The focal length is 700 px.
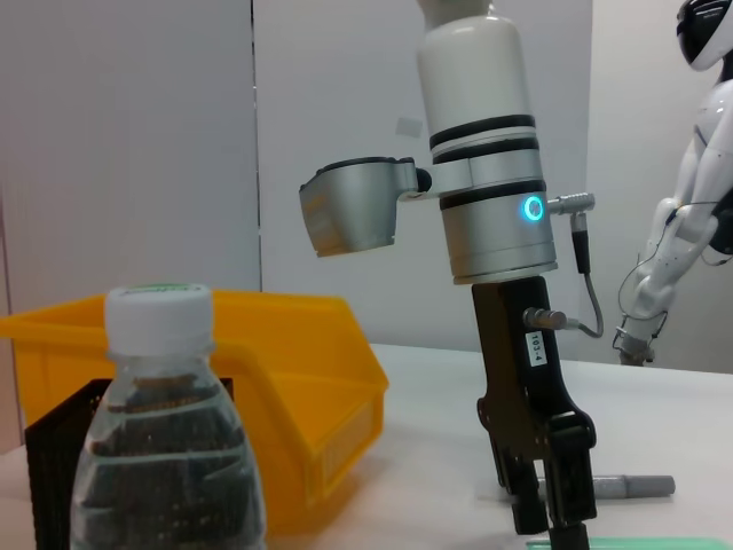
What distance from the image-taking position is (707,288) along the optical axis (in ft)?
7.752

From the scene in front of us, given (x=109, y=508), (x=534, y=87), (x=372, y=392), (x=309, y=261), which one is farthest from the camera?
(x=309, y=261)

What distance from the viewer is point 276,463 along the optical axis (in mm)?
391

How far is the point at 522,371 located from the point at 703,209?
1610 millimetres

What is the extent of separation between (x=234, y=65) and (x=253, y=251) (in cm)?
23.1

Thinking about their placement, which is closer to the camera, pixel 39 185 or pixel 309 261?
pixel 39 185

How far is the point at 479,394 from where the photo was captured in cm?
66.4

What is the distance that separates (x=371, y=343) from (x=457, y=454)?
37.3cm

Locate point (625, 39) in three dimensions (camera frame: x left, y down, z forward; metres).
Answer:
(-0.887, -0.793, 2.343)

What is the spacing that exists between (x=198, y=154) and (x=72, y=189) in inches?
8.04

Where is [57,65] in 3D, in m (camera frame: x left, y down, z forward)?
(0.246, -0.173, 0.575)

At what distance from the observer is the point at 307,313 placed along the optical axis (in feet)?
1.677

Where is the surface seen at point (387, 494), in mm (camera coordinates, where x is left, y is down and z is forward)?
(-19, 144, 466)

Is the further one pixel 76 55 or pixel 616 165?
pixel 616 165

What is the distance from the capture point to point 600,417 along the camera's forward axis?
0.601 meters

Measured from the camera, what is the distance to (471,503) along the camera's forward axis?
1.483 feet

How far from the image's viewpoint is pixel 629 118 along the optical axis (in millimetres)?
2382

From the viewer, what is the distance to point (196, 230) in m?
0.779

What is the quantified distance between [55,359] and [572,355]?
0.591m

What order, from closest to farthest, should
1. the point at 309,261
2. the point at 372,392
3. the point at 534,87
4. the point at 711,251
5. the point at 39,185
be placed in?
the point at 372,392, the point at 39,185, the point at 534,87, the point at 309,261, the point at 711,251

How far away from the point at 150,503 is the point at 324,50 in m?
0.740

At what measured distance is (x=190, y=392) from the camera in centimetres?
21.5

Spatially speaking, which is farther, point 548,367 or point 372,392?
point 372,392
